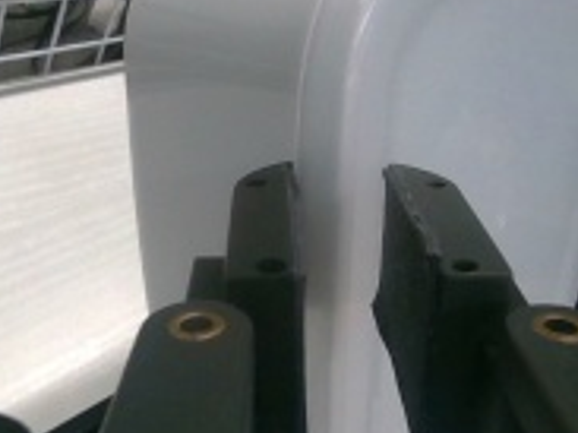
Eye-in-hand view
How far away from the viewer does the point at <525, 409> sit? 65 millimetres
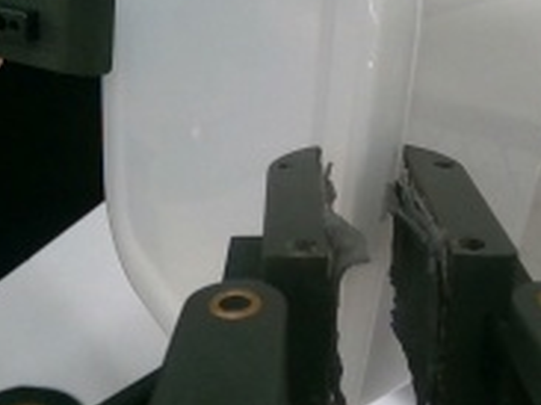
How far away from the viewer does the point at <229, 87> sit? 152 millimetres
